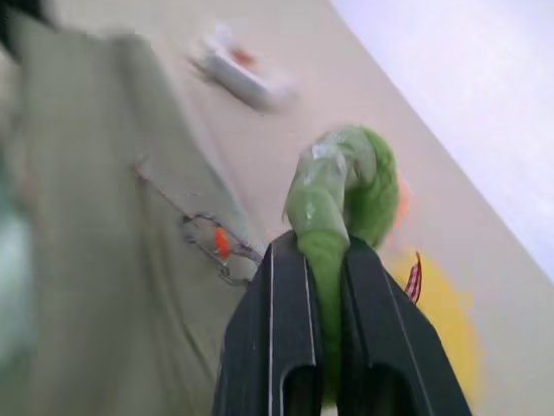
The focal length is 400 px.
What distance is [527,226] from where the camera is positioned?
23.98 inches

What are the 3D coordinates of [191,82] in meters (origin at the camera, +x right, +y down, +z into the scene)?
(-0.090, -0.133, 0.420)

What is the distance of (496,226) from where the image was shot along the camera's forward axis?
561mm

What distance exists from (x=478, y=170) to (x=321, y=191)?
67.5cm

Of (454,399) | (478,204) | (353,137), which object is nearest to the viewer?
(454,399)

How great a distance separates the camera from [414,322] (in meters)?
0.064

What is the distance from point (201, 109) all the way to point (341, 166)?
0.330 m

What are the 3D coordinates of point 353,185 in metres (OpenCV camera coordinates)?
(0.021, -0.006, 0.109)

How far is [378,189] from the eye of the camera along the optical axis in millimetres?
112

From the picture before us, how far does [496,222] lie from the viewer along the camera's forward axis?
56.9cm

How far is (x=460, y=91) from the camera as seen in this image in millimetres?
669

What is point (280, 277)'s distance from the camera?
68 millimetres

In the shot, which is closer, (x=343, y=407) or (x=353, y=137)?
(x=343, y=407)

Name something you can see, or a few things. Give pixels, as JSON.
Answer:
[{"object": "lime-green fuzzy plush keychain", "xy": [344, 187]}]

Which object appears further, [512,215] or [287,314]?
[512,215]

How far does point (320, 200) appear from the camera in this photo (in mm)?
84

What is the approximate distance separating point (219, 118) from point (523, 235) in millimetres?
475

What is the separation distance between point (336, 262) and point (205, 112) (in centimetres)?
35.6
